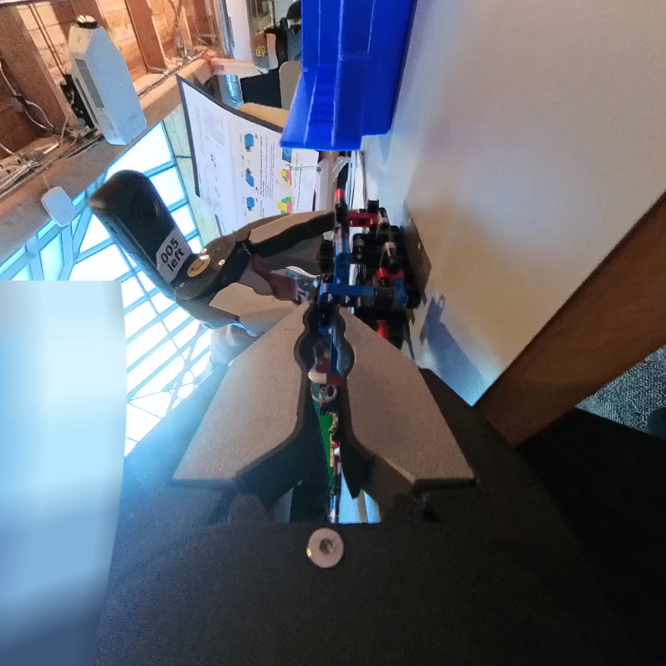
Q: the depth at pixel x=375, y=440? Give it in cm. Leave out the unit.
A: 7.2
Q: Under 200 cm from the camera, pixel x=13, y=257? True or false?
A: false
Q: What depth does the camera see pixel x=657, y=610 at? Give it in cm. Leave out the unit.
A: 13.1
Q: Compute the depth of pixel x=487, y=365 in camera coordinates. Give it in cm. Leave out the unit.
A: 9.7
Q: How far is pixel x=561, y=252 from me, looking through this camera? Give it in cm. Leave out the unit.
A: 7.0
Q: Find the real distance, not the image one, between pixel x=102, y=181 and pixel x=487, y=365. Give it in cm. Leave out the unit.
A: 579.7
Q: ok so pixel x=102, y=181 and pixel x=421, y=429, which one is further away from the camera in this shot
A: pixel x=102, y=181
